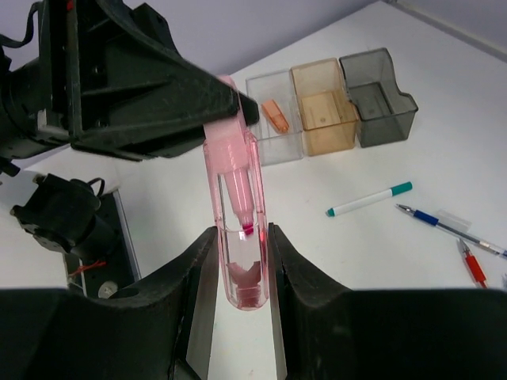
Operator: How wide is the pink highlighter, for grasping purposes?
Robot: About 1.0 inches.
Operator: Estimate depth: the pink highlighter.
Robot: About 5.9 inches.
Operator: Give me a length estimate for the pink highlighter.
Robot: About 3.7 inches.
